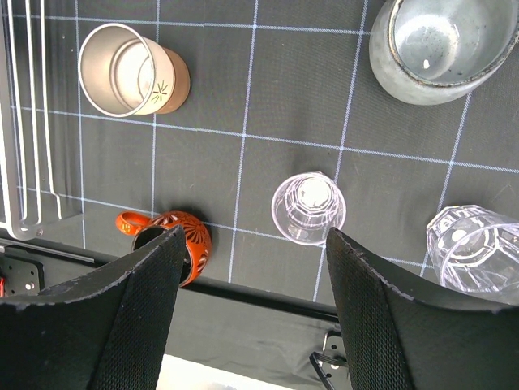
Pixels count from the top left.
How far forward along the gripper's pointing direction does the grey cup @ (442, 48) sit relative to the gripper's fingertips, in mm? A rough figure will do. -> About 198 mm.
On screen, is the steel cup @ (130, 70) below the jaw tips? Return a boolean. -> False.
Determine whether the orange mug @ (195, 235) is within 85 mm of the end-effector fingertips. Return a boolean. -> False
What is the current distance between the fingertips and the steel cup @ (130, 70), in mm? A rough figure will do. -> About 275 mm.
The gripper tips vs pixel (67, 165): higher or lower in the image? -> Lower.
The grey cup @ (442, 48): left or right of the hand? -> Right.
